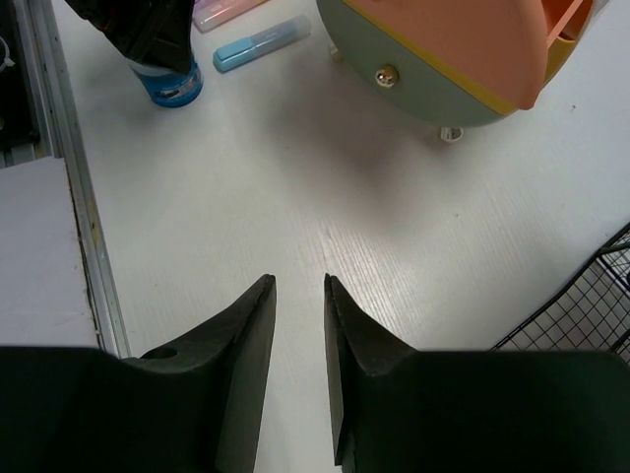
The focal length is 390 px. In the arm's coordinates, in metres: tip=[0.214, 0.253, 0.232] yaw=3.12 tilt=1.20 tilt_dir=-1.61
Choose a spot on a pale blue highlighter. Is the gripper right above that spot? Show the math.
Pale blue highlighter: at (246, 49)
Spot straight below the gripper: (296, 333)
Offset right in the image ≈ -0.065 m
Offset up in the image ≈ 0.304 m
Image right, in the arm's axes = (cos(yaw), sin(yaw)) = (cos(3.12), sin(3.12)) = (-1.000, 0.022)
Image up, in the arm's axes = (-sin(yaw), cos(yaw)) = (-0.022, -1.000)
Move = offset right · image right + offset up · image up = -0.065 · (-1.000, 0.022) + 0.304 · (-0.022, -1.000) = (0.058, -0.305) m
Goal = tip + move = (0.214, 0.253) + (0.058, -0.305) = (0.272, -0.052) m
Distance to move = √(0.058² + (-0.305)²) = 0.310 m
Lined up (within 0.02 m)? 0.310 ≥ 0.02, so no
